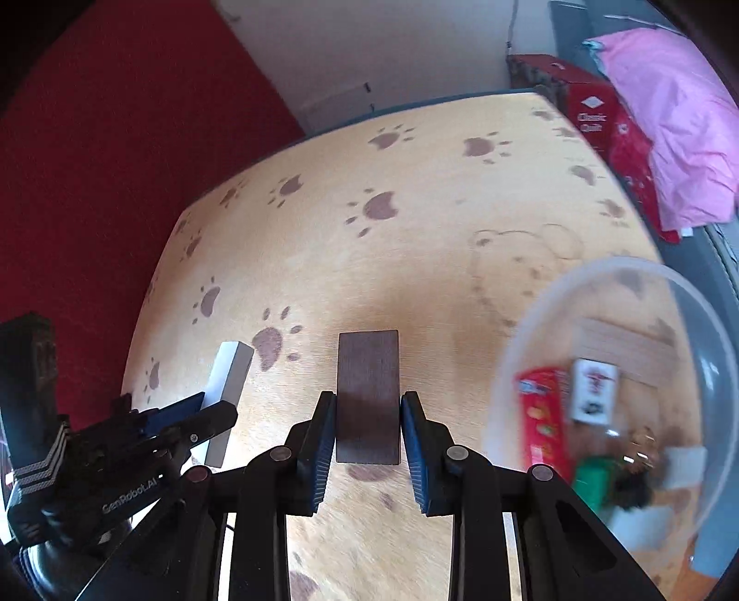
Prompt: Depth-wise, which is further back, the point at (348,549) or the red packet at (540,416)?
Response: the point at (348,549)

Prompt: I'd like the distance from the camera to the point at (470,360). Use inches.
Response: 7.6 in

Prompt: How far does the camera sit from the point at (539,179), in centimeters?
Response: 22.5 cm

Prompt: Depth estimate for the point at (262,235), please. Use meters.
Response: 0.340 m

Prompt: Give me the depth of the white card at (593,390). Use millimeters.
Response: 134 mm

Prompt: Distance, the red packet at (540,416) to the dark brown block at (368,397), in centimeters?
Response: 10.0 cm

